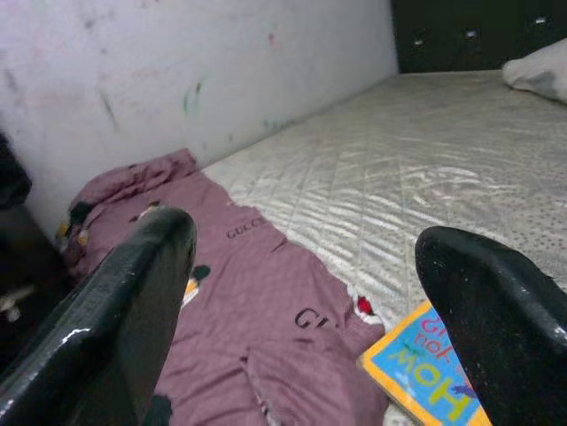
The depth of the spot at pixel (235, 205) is one hundred three centimetres.
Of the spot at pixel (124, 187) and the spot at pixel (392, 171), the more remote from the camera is the spot at pixel (124, 187).
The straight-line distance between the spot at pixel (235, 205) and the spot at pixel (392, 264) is fifty-one centimetres.
